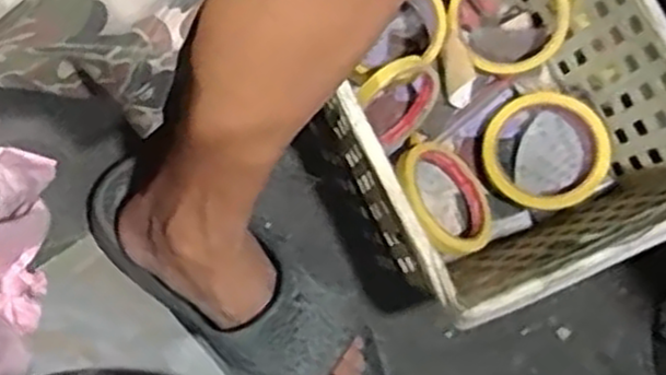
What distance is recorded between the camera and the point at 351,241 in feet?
2.319

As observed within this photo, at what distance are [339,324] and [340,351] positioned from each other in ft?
0.070

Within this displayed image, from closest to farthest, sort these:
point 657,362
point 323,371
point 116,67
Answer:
point 116,67 → point 323,371 → point 657,362

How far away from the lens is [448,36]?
0.711 m

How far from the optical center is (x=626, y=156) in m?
0.713

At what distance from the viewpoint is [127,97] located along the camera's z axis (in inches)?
17.37

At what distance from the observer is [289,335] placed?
1.947ft

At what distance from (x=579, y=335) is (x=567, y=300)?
3.0 centimetres

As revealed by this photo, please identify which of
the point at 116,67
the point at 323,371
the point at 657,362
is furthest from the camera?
the point at 657,362

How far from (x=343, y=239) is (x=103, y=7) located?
387 millimetres

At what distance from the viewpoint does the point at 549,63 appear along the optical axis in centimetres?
74.1

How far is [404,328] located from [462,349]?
0.053 metres

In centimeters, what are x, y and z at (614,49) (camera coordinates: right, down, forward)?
(21.4, -10.9, 67.2)

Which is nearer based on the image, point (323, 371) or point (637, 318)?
point (323, 371)

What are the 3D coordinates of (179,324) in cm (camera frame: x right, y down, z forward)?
(-12.7, 11.3, 65.8)

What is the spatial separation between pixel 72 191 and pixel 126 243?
0.267 ft

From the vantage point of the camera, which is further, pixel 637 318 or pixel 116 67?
pixel 637 318

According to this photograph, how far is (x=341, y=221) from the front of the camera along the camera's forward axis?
0.709m

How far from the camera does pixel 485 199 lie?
28.22 inches

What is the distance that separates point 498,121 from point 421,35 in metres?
0.100

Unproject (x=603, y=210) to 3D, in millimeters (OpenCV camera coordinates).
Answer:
(210, 17, 691)

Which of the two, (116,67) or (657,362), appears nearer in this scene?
(116,67)

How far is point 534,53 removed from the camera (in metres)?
0.715
